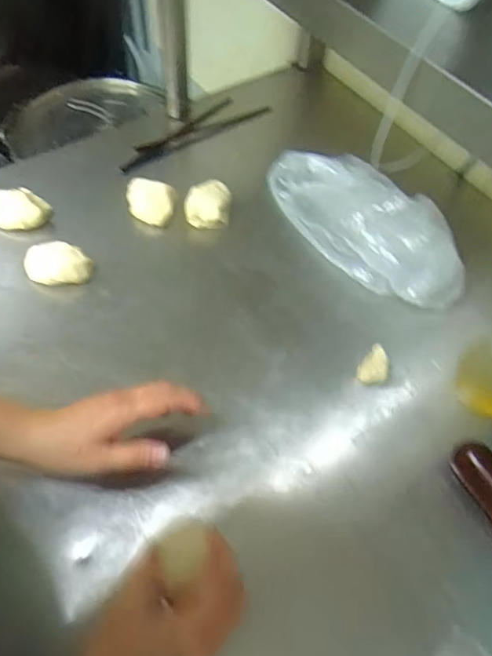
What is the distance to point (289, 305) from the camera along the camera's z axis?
2.058 feet

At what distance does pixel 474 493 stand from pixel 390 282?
24.4 centimetres

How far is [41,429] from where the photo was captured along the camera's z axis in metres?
0.401

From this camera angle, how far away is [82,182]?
0.725m

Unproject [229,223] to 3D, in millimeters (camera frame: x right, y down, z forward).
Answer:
(-22, -139, 676)

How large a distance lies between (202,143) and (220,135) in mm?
33

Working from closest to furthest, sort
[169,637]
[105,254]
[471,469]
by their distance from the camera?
[169,637] → [471,469] → [105,254]

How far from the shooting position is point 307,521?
59.4 cm

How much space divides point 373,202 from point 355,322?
145 millimetres

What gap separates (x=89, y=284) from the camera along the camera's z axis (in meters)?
0.619

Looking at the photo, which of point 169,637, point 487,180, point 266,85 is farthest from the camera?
point 266,85

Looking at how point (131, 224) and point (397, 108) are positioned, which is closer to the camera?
point (397, 108)

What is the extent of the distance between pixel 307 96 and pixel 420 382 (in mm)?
518

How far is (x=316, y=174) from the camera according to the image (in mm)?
708

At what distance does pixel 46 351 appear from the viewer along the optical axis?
0.586m

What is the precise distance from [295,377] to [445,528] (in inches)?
8.51

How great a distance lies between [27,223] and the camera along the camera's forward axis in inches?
25.91

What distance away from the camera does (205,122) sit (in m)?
0.802

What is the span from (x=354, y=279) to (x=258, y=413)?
0.675 ft

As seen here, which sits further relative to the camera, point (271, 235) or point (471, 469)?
point (271, 235)

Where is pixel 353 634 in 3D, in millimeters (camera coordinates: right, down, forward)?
(104, 296, 497)

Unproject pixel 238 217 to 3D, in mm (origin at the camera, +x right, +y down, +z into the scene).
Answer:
(-10, -148, 683)

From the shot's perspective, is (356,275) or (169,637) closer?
(169,637)
